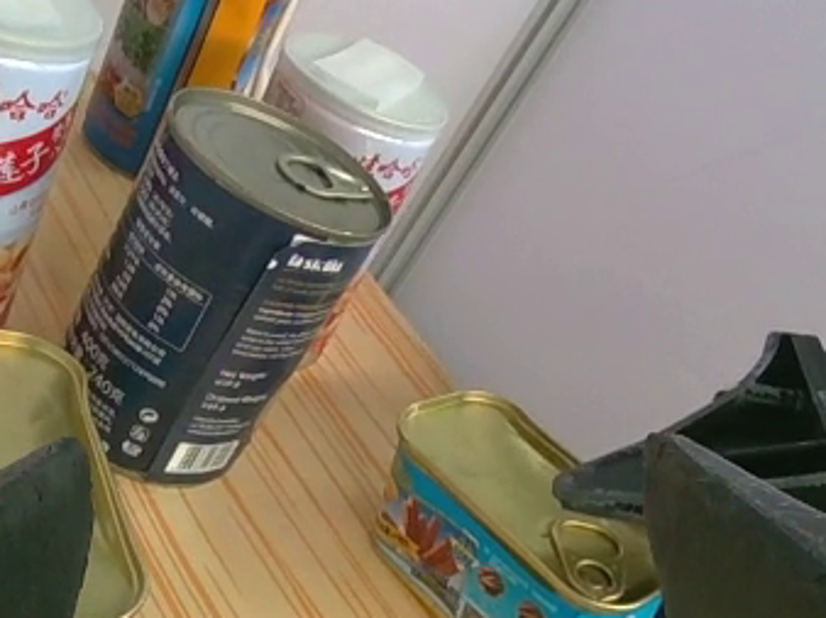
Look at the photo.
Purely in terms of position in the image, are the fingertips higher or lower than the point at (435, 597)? higher
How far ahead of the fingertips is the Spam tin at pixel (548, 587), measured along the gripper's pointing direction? 4.0 centimeters
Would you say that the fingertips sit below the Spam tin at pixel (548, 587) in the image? no
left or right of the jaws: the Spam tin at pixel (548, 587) right
